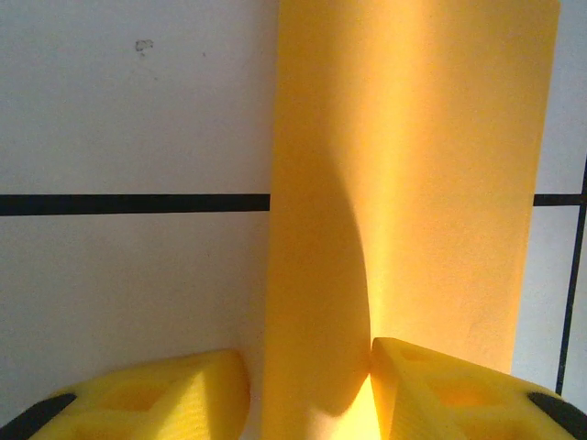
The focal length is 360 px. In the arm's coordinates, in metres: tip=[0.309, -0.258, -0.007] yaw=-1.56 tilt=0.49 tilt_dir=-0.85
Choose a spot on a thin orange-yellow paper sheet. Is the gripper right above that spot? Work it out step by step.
Thin orange-yellow paper sheet: pixel (410, 107)
Going straight down, the gripper lands at: (297, 354)
Error right in the picture ≈ 0.023 m
Error up in the picture ≈ 0.061 m
Picture right, in the arm's axes = (cos(yaw), sin(yaw)) = (cos(-1.56), sin(-1.56)) = (0.011, -1.000)
Picture up, in the arm's axes = (-sin(yaw), cos(yaw)) = (1.000, 0.011)
Move = error right × picture right + error up × picture up = 0.023 × (0.011, -1.000) + 0.061 × (1.000, 0.011) = (0.061, -0.022) m
Goal = tip + move = (0.309, -0.258) + (0.061, -0.022) = (0.370, -0.280) m
Distance to move = √(0.061² + (-0.022)²) = 0.065 m
Lined up (within 0.02 m)? 0.065 ≥ 0.02, so no
